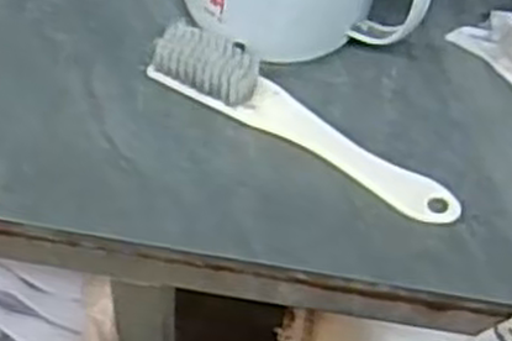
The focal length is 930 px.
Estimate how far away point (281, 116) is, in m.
0.427
